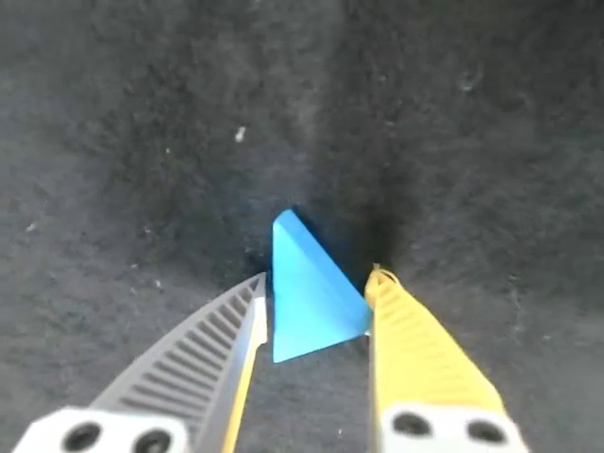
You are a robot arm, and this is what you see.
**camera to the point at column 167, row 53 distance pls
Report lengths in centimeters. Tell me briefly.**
9.6 centimetres, roughly.

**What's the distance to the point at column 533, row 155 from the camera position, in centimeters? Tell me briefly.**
Estimated at 10.6 centimetres.

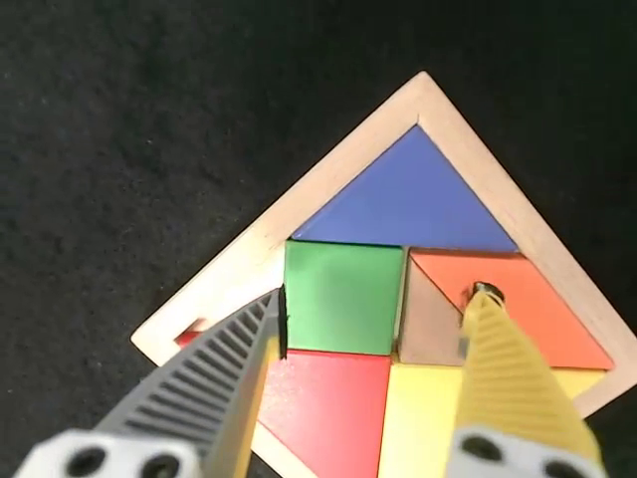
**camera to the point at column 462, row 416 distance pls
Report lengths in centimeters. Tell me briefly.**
8.4 centimetres, roughly.

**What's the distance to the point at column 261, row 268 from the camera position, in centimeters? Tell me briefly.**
Estimated at 13.5 centimetres.

